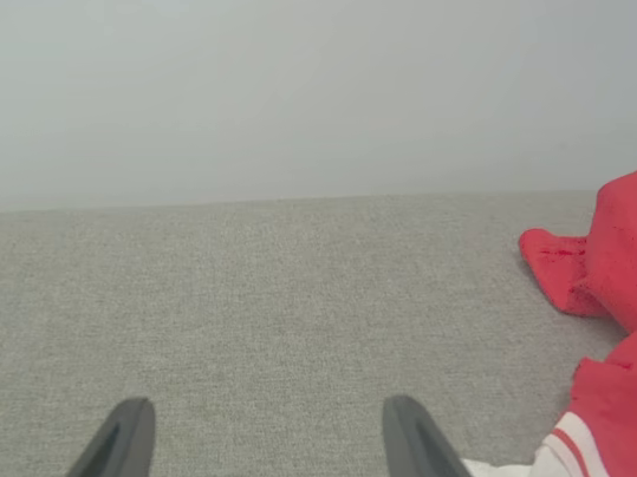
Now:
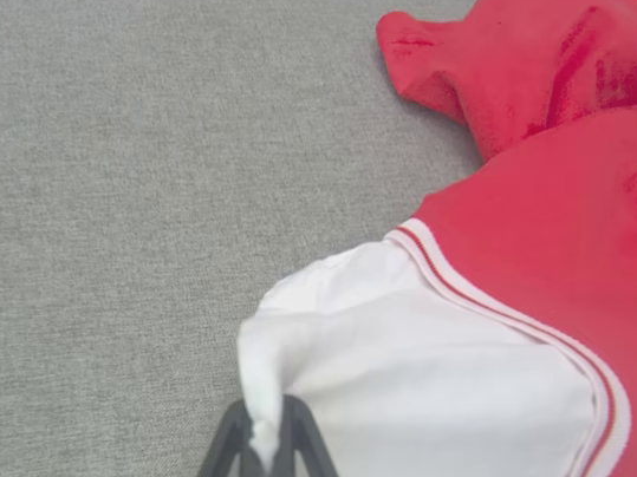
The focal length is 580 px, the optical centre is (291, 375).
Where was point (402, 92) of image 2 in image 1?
[552, 292]
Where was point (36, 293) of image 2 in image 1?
[218, 464]
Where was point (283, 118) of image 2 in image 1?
[440, 316]
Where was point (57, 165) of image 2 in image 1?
[239, 356]
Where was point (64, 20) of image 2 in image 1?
[245, 248]
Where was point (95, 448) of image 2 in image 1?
out of view
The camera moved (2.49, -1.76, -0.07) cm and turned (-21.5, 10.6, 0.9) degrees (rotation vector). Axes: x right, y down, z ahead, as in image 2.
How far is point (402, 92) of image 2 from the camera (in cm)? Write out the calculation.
Same point in image 1: (552, 292)
Lens distortion: small
Without the rotation = (552, 292) rotated by (21.5, -10.6, -0.9) degrees = (453, 55)
Parallax in x = 453 - 402 = 51 px
Pixels from centre = 453 - 291 = 162 px
Depth = (focal length * move right - pixels from centre * move ahead) / parallax = (580 * 2.49 - 162 * (-0.07)) / 51 = (1444.2 - (-11.34)) / 51 = 1455.54 / 51 = 28.5 cm
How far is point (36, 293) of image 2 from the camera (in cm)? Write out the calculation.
Same point in image 1: (218, 464)
Lens distortion: small
Without the rotation = (218, 464) rotated by (21.5, -10.6, -0.9) degrees = (102, 244)
Parallax in x = 102 - 36 = 66 px
Pixels from centre = 102 - 291 = -189 px
Depth = (focal length * move right - pixels from centre * move ahead) / parallax = (580 * 2.49 - (-189) * (-0.07)) / 66 = (1444.2 - 13.23) / 66 = 1430.97 / 66 = 21.7 cm
